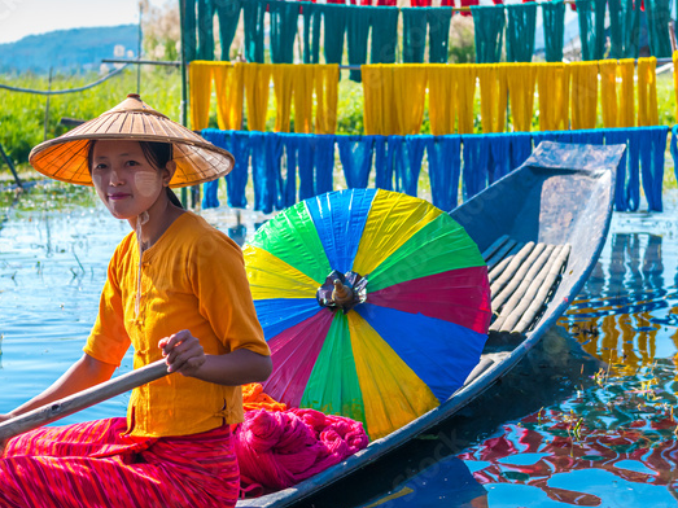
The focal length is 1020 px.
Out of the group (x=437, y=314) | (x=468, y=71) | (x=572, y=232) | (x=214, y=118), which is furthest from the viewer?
(x=214, y=118)

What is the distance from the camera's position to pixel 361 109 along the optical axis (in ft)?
71.8

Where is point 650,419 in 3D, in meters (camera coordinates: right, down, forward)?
(1.56, 0.83, 5.23)

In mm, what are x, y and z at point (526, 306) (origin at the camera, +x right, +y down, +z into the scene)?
(1146, 318, 6289)

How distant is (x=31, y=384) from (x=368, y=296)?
2.27 meters

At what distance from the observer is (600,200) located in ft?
23.8

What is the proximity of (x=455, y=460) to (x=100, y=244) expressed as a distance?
7040 millimetres

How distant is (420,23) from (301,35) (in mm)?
1198

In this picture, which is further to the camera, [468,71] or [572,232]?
[468,71]

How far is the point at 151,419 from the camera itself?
329cm

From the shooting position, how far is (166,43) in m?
29.3

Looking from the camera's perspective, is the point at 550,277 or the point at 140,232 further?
the point at 550,277

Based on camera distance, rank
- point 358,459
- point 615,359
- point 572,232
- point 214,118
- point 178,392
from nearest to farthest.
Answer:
1. point 178,392
2. point 358,459
3. point 615,359
4. point 572,232
5. point 214,118

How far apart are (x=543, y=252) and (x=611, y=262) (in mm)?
2669

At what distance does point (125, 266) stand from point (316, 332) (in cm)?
146

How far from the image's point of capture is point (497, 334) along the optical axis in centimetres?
585

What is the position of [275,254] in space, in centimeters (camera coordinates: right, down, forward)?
(-31, 0, 489)

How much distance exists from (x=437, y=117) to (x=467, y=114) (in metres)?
0.29

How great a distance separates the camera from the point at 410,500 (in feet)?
13.9

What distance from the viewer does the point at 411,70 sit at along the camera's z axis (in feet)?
32.7

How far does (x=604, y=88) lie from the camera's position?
997 centimetres

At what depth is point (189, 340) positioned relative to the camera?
9.81ft

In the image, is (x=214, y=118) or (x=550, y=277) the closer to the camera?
(x=550, y=277)
